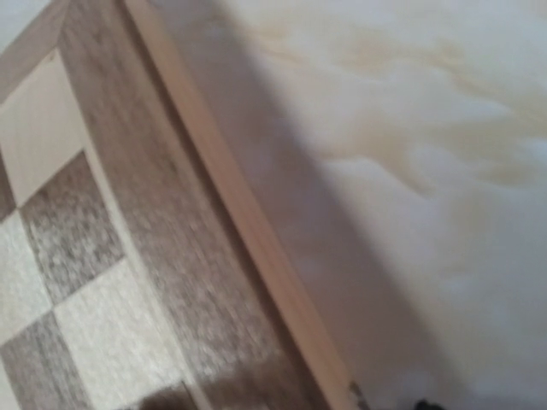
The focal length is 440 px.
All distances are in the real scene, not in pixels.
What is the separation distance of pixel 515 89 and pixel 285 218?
60 millimetres

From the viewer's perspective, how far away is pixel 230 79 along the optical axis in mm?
112

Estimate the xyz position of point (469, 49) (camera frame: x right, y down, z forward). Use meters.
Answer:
(0.045, -0.035, 0.089)

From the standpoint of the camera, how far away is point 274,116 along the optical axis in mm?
107

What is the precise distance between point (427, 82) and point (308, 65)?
0.095ft

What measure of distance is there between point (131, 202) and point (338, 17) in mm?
67

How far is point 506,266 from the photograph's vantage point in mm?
86

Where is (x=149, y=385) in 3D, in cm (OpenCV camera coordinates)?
(-2.8, 4.3, 9.7)

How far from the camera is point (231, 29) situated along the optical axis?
112mm

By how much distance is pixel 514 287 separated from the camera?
8.5 cm

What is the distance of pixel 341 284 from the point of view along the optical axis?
3.90 inches

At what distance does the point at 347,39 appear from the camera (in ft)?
0.329

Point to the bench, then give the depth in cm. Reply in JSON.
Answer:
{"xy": [444, 128], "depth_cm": 9.1}

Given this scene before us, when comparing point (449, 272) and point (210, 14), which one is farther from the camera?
point (210, 14)

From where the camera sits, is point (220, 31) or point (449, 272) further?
point (220, 31)

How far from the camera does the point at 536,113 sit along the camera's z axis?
8.4 centimetres
